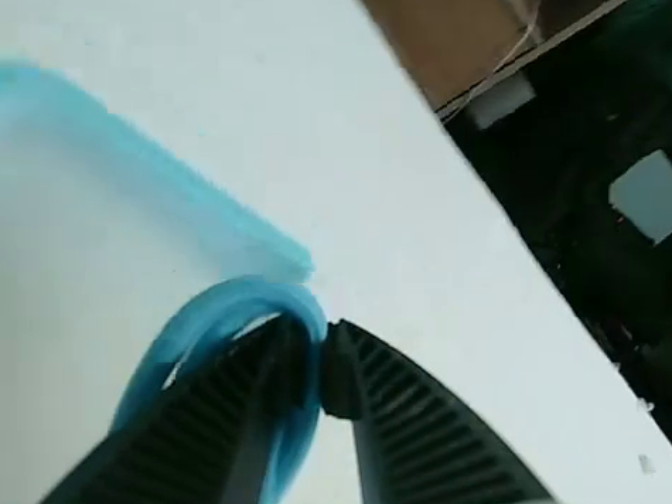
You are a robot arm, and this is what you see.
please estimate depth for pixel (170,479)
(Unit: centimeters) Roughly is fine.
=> 9 cm
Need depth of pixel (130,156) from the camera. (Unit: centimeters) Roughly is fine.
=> 23 cm
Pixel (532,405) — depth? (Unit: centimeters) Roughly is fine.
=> 36 cm
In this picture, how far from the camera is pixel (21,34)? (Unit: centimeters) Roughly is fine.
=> 22 cm
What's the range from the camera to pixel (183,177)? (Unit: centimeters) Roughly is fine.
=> 24 cm
